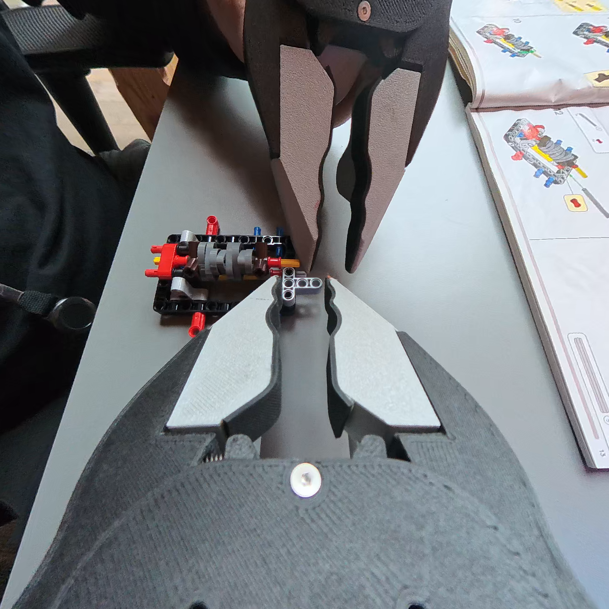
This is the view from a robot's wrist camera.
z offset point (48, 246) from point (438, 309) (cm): 3.7
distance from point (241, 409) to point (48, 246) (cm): 24.0
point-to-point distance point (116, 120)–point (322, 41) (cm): 164.4
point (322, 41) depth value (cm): 10.7
